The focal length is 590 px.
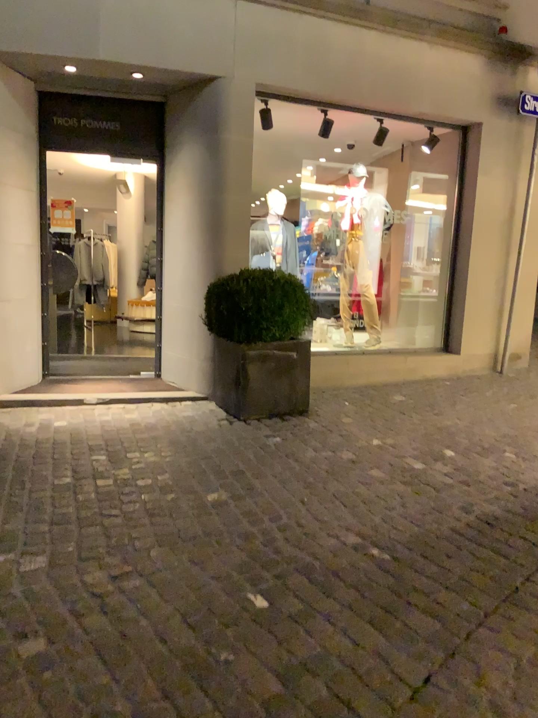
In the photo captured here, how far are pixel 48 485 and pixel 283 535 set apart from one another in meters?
1.35

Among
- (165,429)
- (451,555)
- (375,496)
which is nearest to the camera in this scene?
(451,555)

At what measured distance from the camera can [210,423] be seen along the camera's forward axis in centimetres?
447

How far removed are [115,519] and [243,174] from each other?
3109mm

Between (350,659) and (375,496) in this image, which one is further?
(375,496)

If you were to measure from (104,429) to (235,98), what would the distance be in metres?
2.82

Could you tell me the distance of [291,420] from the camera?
452cm

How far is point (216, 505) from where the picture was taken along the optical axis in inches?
119

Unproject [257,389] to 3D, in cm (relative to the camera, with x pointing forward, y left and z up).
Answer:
(447, 8, -29)

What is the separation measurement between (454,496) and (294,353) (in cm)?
179

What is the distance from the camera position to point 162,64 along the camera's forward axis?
455 cm

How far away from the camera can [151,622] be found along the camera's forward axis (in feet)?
6.70

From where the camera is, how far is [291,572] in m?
2.39

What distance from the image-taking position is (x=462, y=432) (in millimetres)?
4301

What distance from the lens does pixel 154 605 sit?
2.14m

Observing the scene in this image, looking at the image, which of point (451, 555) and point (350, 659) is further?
point (451, 555)

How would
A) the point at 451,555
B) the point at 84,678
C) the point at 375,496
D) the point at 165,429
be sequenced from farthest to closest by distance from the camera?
the point at 165,429
the point at 375,496
the point at 451,555
the point at 84,678

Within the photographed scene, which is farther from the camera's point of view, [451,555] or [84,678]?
[451,555]

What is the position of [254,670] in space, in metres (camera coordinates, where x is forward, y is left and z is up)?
(1.83, 0.04, -0.98)

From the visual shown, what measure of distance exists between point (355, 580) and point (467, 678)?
60 centimetres

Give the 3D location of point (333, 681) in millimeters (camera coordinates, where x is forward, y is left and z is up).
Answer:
(1796, -198, -998)

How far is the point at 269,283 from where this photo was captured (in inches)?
173

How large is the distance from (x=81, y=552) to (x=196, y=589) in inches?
22.8
